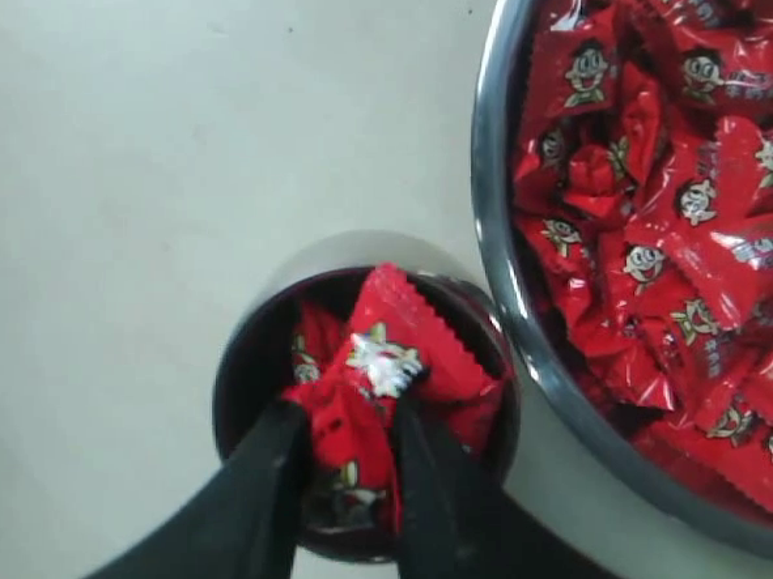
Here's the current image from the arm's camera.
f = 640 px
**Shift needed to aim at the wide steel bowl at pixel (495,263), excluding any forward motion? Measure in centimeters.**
4.0 to the right, 1.4 up

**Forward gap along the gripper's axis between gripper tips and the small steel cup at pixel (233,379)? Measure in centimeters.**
2.9

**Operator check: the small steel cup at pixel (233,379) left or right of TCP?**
left

